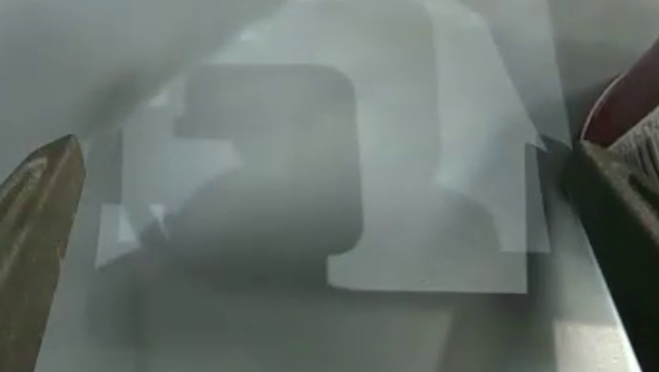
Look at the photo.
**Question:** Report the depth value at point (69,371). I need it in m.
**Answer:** 0.133 m

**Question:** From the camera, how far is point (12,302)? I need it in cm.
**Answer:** 8.9 cm

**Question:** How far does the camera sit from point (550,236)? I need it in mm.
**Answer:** 141 mm

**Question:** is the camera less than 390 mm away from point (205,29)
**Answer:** yes

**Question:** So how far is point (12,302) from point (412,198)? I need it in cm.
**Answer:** 8.7 cm

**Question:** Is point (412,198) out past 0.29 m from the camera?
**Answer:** no

